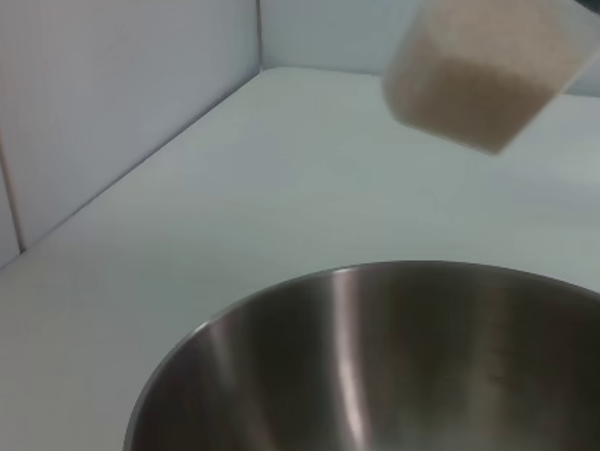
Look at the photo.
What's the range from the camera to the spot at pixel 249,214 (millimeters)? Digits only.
636
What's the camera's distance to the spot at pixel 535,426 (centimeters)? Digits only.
40
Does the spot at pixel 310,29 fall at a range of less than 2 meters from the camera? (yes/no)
Yes
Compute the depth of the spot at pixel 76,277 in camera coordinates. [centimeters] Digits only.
57
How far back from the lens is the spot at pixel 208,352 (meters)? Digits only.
0.37
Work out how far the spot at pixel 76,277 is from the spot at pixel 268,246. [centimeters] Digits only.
13
